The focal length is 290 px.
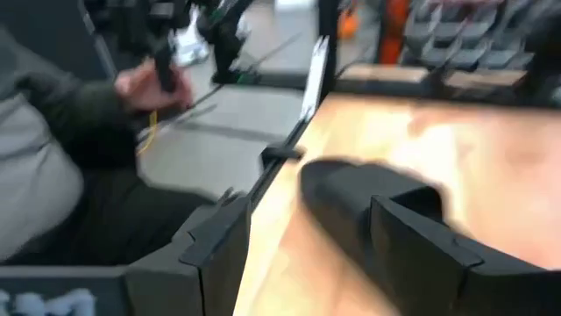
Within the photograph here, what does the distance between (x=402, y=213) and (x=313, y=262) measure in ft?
0.664

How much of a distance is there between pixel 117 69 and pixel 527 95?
2.210m

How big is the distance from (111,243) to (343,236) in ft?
1.758

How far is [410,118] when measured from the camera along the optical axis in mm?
493

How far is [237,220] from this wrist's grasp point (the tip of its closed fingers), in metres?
0.034

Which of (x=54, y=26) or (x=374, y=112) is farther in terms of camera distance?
(x=54, y=26)

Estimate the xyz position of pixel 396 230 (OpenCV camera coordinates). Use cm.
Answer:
(3.4, 2.0, 8.5)

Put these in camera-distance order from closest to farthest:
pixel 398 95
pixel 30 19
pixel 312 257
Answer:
pixel 312 257
pixel 398 95
pixel 30 19

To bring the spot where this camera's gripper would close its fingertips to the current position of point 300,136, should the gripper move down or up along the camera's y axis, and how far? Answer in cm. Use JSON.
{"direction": "up", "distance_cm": 6.0}

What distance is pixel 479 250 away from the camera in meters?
0.065

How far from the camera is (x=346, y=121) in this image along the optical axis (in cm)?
50.3

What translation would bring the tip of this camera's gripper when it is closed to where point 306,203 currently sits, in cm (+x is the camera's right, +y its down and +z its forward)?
(1.6, 2.7, 21.2)

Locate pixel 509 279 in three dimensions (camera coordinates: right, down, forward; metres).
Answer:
(0.039, 0.020, 0.049)

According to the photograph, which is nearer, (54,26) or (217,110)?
(54,26)

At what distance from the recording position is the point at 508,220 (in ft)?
0.981

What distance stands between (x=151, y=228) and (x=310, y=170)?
1.505 feet

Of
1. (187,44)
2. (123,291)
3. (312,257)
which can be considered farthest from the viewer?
(187,44)

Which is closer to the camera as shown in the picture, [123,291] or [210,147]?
[123,291]

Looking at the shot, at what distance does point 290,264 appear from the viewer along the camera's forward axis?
0.274 metres

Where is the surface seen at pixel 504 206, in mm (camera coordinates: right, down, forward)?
(245, 49, 316)

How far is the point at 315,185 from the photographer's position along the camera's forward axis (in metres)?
0.298

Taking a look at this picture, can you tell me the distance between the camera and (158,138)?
238.4 centimetres

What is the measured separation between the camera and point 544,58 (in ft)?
1.459

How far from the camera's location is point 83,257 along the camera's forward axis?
22.48 inches

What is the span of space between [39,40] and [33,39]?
27 mm

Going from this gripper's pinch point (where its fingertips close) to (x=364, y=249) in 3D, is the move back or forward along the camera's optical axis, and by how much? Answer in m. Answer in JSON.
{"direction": "forward", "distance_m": 0.126}

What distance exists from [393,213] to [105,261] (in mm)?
654
